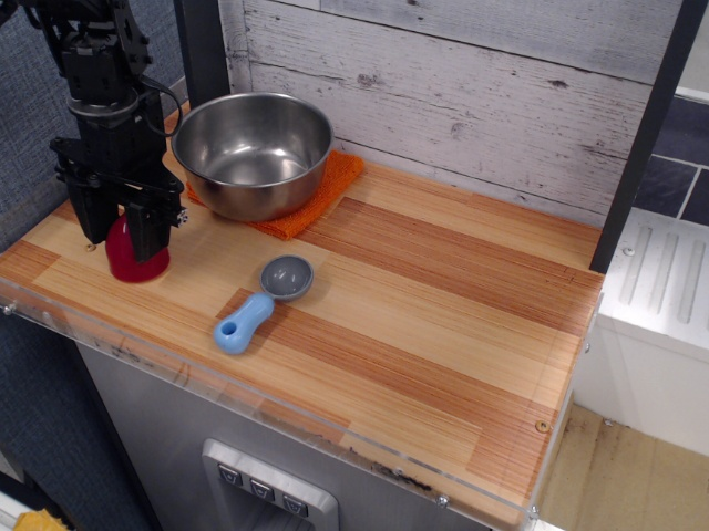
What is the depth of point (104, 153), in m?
0.41
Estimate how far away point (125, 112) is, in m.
0.39
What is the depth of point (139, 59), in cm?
39.4
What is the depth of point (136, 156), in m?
0.42
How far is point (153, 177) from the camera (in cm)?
41.8
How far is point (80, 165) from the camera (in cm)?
42.8
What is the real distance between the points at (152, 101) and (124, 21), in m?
0.06
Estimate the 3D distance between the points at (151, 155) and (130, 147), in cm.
2.2
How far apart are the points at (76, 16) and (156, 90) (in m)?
0.08
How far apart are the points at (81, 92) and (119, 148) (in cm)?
3.8
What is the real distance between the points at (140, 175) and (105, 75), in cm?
6.5
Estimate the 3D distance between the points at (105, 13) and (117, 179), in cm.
10.3
